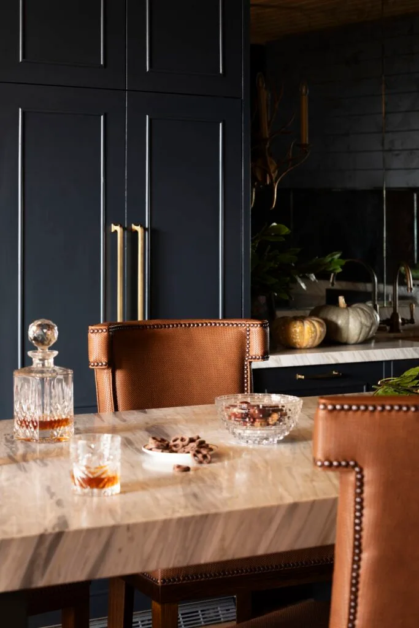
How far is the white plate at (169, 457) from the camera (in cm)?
293.8
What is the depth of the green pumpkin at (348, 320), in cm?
515.9
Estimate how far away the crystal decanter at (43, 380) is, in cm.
313.6
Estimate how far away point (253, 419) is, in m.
3.08
